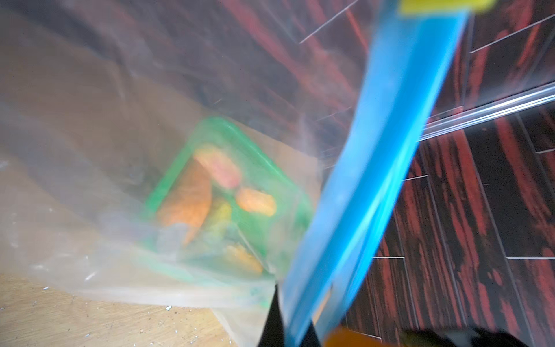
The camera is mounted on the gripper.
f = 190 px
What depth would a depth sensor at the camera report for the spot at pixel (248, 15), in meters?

0.294 metres

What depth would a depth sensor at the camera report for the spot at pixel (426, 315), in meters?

0.558 metres

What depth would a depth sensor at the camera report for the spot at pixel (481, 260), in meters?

0.506 metres

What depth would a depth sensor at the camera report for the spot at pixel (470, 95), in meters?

0.489 metres

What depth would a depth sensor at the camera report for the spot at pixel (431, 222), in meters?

0.588 metres

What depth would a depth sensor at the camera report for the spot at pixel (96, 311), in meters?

0.262 metres

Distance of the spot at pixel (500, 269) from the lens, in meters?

0.482 metres

